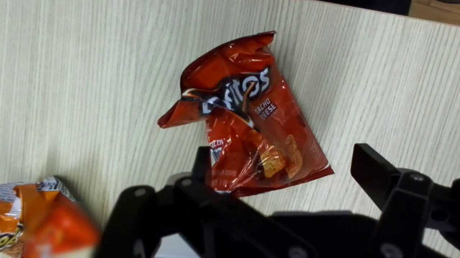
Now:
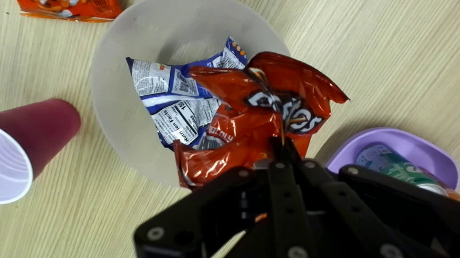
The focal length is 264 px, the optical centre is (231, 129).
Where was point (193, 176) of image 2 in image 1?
moved
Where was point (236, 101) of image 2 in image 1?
moved
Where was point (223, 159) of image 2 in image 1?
moved
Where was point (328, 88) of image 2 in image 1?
moved
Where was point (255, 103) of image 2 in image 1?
moved
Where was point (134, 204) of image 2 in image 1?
out of view
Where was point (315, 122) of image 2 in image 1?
moved
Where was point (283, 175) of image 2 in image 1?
on the gripper
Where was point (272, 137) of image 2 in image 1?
moved
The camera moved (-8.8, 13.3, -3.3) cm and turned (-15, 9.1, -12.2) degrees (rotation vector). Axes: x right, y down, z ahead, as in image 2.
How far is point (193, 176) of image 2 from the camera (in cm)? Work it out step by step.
In image 1: it moved, so can't triangulate
Estimated depth ≈ 17.0 cm
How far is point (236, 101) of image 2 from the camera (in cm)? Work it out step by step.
In image 1: it moved, so can't triangulate
Estimated depth ≈ 16.6 cm
